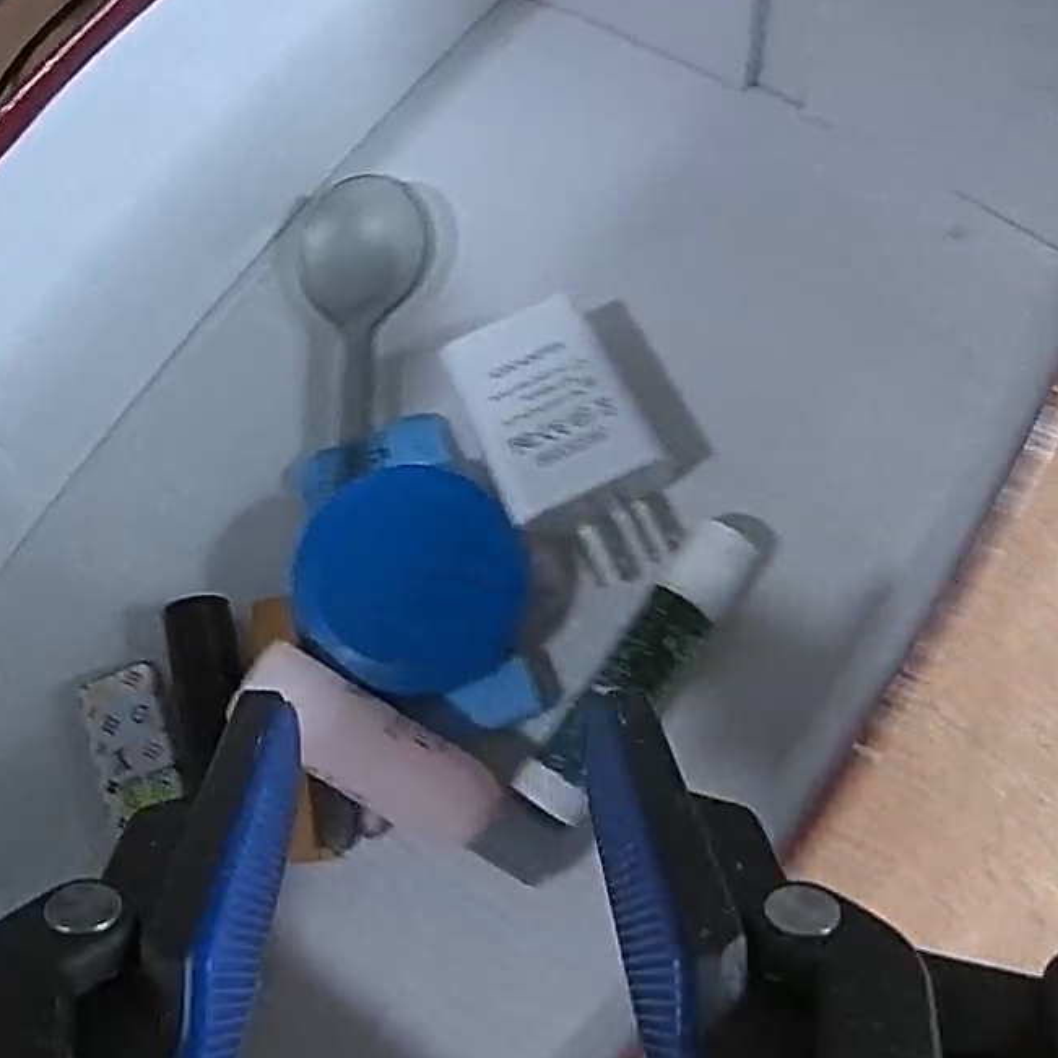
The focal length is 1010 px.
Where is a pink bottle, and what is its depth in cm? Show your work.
Position in the image: (358, 743)
Opposite edges: (245, 675), (484, 823)
Size in the image = √((484 − 245)² + (823 − 675)²) = 281 px
Real size ≈ 5.5 cm
Depth = focal length × real size ÷ size in the image = 1010 × 5.5 ÷ 281 = 19.8 cm
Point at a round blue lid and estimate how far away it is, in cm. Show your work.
Position in the image: (413, 568)
Opposite edges: (291, 581), (529, 581)
Size in the image = 529 − 291 = 238 px
Real size ≈ 4.9 cm
Depth = focal length × real size ÷ size in the image = 1010 × 4.9 ÷ 238 = 20.8 cm
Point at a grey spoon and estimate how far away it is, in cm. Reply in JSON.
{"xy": [368, 238], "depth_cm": 25.5}
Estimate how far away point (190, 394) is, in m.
0.261
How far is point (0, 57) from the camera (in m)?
0.338
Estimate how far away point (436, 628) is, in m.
0.202
